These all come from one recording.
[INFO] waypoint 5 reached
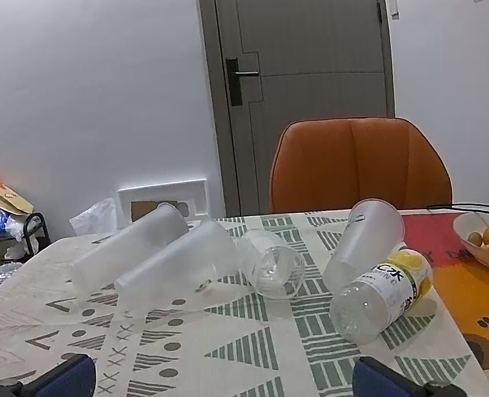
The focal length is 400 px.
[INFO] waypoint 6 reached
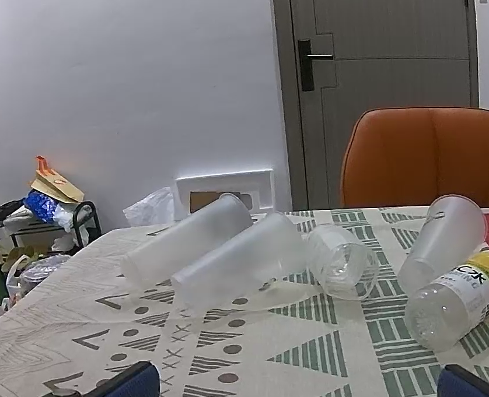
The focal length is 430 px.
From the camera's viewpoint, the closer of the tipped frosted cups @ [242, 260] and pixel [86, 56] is the tipped frosted cups @ [242, 260].
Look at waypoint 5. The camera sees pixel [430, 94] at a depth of one hundred forty-eight centimetres.
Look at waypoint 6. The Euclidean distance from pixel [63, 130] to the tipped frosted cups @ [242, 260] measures one hundred eighty-seven centimetres.
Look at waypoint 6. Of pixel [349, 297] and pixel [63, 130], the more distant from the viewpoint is pixel [63, 130].
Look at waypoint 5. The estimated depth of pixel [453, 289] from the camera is forty-six centimetres.
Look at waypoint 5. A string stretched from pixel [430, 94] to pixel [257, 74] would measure eighty centimetres.
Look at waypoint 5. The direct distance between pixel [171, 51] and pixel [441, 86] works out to one hundred twenty centimetres.
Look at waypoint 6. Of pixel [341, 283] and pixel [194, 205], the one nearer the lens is pixel [341, 283].
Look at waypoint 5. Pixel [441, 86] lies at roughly one hundred thirty-seven centimetres from the camera.
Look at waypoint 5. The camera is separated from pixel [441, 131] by one hundred forty-three centimetres.
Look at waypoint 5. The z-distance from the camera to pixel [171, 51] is one hundred eighty-one centimetres.
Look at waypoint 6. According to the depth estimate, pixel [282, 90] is one hundred eighty-eight centimetres from the camera.
